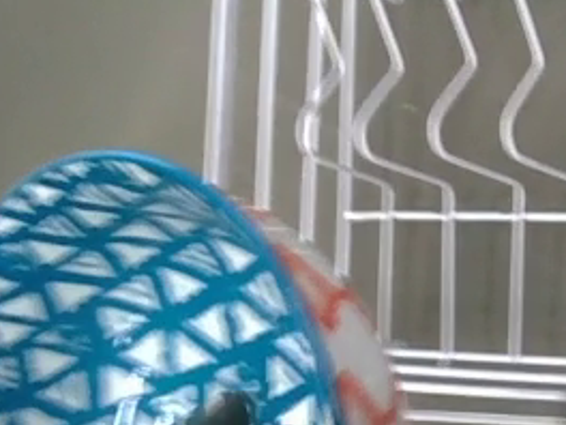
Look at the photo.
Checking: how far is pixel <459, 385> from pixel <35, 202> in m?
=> 0.254m
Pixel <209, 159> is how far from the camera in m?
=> 0.449m
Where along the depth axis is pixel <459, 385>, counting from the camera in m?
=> 0.378m
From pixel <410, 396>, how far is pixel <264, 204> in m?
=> 0.121m
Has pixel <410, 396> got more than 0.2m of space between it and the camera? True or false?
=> true
